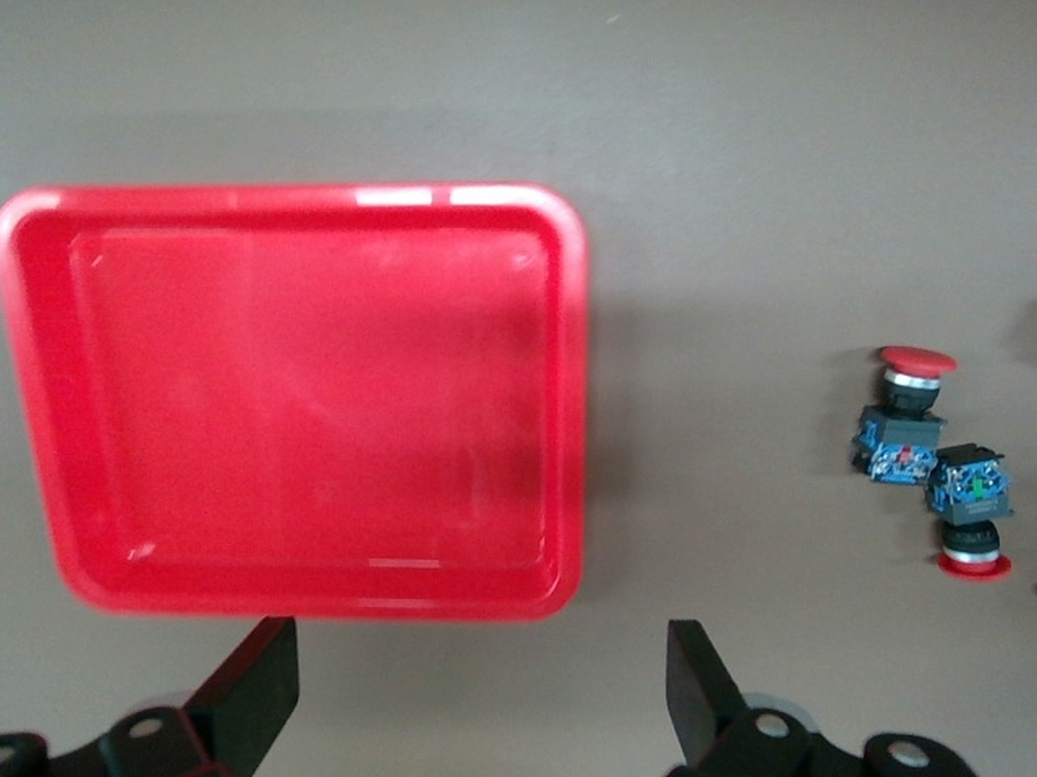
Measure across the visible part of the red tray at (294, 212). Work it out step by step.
Real size ≈ 33.0 cm
Edge pixels: (23, 402), (585, 402)
Size in the image = 585 - 23 = 562 px
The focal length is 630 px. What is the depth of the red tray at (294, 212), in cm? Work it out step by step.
Distance = focal length * real size / size in the image = 630 * 33.0 / 562 = 37.0 cm
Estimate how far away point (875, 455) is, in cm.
37.0
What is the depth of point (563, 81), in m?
0.35
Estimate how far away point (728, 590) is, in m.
0.42
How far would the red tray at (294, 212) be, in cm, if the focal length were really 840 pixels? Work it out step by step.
Distance = focal length * real size / size in the image = 840 * 33.0 / 562 = 49.3 cm
